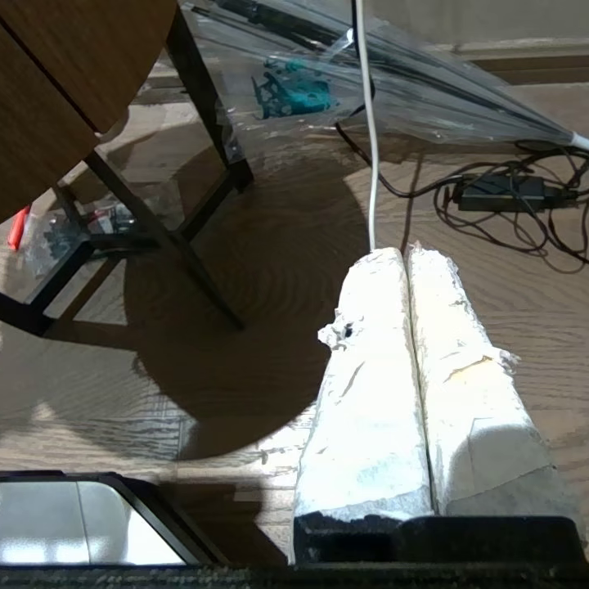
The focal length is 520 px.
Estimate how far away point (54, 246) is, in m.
0.725
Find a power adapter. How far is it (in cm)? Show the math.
Position in the image: (489, 195)
Edge pixels: (456, 193), (570, 193)
Apparent size = 570 - 456 = 114 px
Physical size ≈ 15.7 cm
Distance = focal length * physical size / apparent size = 520 * 15.7 / 114 = 71.6 cm
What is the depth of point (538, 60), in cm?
73.9
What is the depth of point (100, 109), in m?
0.280
